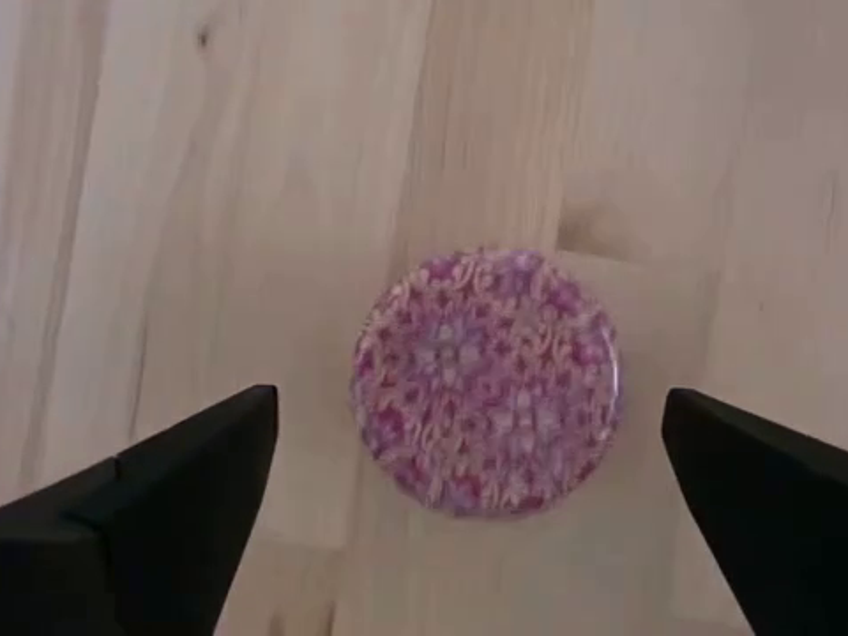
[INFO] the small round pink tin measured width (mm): 57
